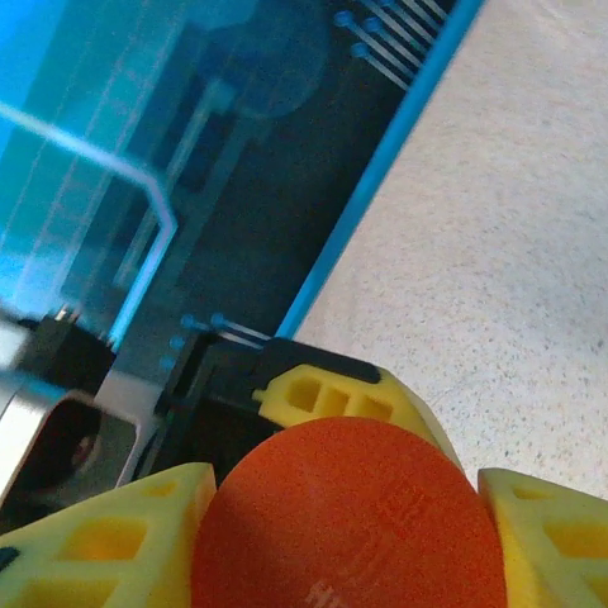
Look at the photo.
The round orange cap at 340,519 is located 1.9 centimeters from the end effector's fingertips.
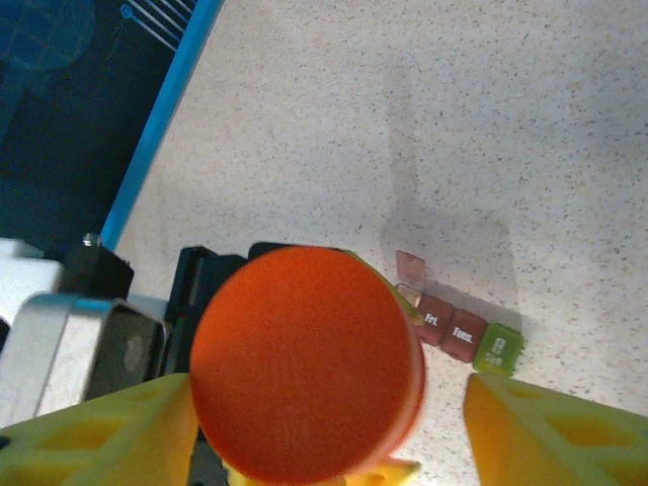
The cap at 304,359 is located 1.8 centimeters from the end effector's fingertips.
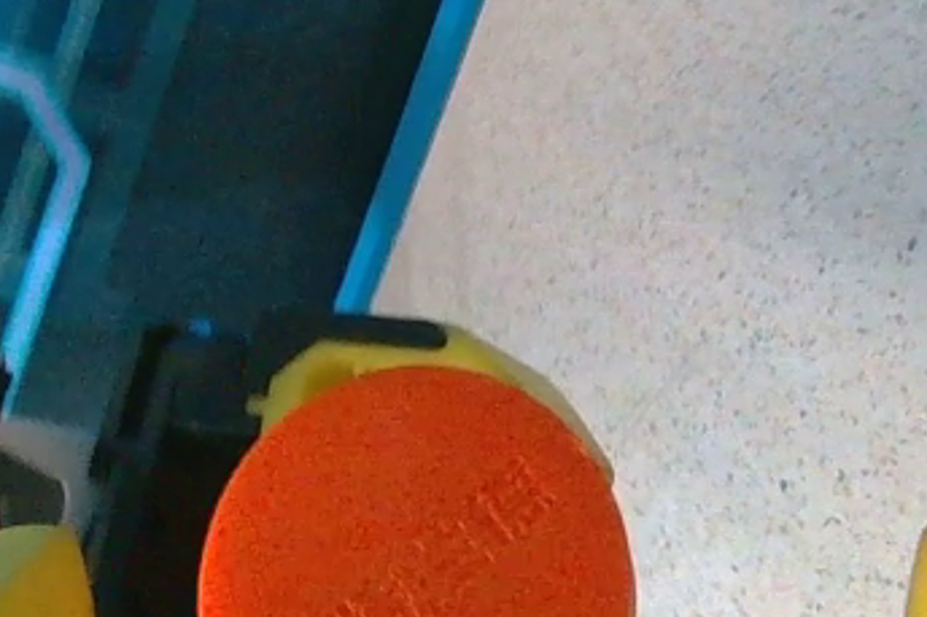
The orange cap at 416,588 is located 2.8 centimeters from the end effector's fingertips.
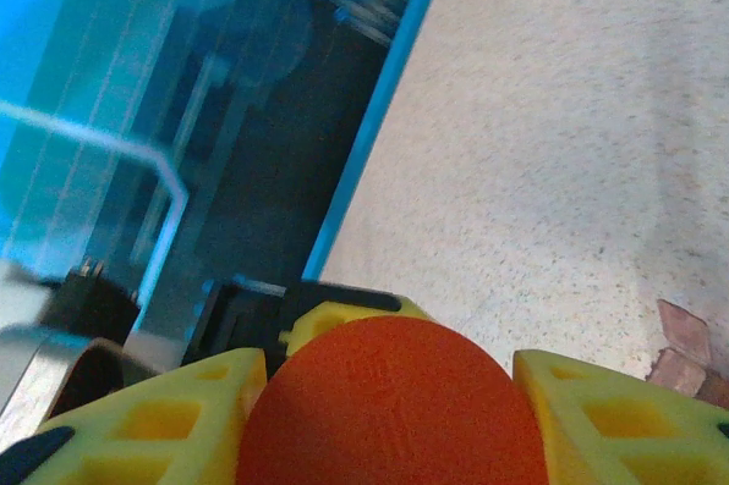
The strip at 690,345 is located 24.0 centimeters from the end effector's fingertips.
